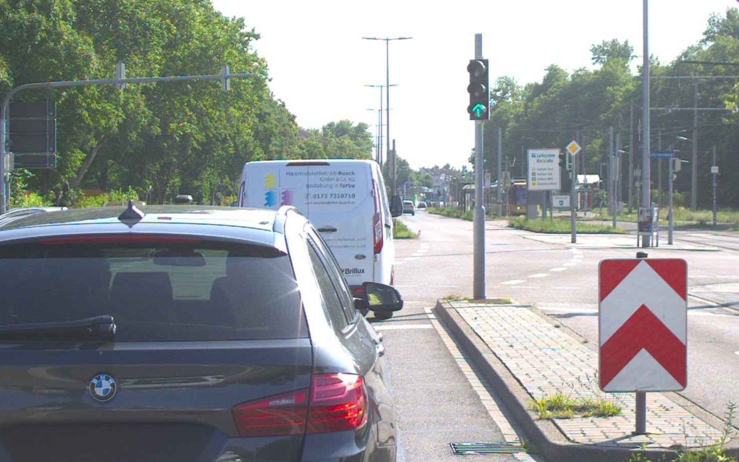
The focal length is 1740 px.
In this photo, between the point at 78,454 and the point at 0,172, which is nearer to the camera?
the point at 78,454

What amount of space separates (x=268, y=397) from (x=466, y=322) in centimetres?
1456

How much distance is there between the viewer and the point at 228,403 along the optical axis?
523 cm

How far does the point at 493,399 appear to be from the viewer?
1293 centimetres

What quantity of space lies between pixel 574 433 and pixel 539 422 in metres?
0.76

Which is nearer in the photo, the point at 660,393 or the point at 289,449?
the point at 289,449

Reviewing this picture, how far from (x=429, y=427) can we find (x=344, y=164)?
9.36 meters

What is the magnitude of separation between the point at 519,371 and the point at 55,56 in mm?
47137

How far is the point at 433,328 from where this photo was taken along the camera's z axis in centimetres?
1977

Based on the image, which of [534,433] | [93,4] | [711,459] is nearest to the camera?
[711,459]

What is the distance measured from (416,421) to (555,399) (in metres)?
1.00

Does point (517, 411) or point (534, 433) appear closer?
point (534, 433)

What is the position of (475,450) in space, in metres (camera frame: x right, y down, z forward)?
(0.64, 1.31, 10.44)

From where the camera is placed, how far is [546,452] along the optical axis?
10327mm

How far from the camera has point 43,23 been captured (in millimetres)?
57916

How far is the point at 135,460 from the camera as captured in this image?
17.1 ft

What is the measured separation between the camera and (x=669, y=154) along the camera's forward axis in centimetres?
5508

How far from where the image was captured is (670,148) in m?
55.2

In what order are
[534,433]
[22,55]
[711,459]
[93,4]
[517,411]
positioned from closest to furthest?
[711,459]
[534,433]
[517,411]
[22,55]
[93,4]

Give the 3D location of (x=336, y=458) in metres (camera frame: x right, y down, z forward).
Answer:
(-0.10, 0.69, 5.32)

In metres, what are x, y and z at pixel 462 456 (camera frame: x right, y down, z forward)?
(0.54, 1.30, 10.08)

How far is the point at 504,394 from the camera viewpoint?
43.7ft

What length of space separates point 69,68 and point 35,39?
4.87ft
